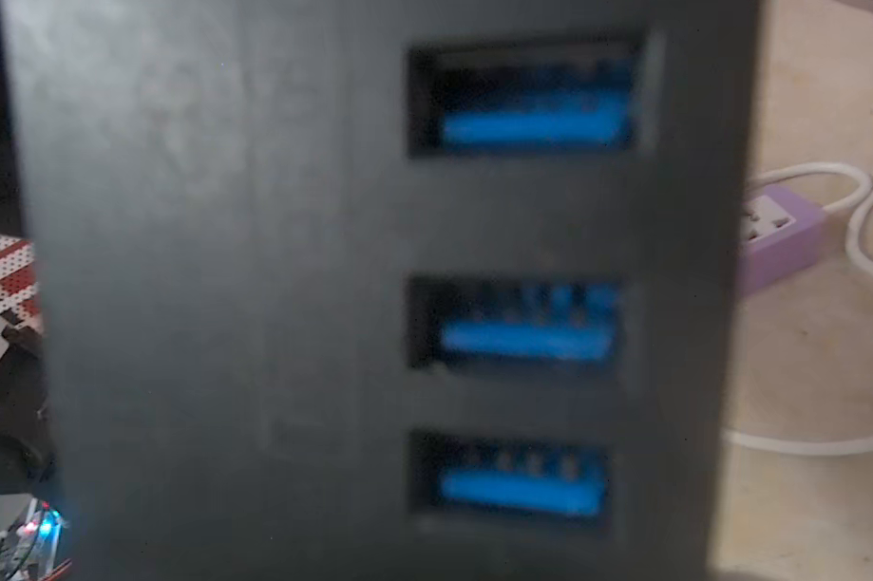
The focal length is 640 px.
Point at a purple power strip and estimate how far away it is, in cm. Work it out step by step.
Position in the image: (779, 220)
Edges: (781, 278), (783, 186)
Size in pixels = √((783 − 781)² + (278 − 186)²) = 92 px
True size ≈ 6.0 cm
Distance from the camera = focal length × true size ÷ size in pixels = 640 × 6.0 ÷ 92 = 41.7 cm
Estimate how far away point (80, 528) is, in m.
0.057
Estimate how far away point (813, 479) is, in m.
0.332
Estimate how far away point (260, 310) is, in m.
0.051
